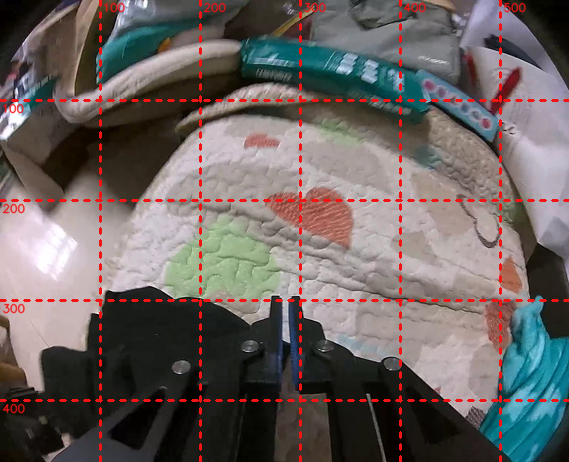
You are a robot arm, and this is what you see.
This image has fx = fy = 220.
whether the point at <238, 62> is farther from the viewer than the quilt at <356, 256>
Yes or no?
yes
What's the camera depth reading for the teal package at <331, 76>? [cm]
26.9
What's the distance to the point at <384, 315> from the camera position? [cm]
18.2
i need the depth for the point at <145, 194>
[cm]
24.3
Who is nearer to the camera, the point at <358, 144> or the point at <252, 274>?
point at <252, 274>
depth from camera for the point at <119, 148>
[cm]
75.4
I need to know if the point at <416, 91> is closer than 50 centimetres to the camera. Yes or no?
yes
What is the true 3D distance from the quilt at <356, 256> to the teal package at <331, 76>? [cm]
27.2
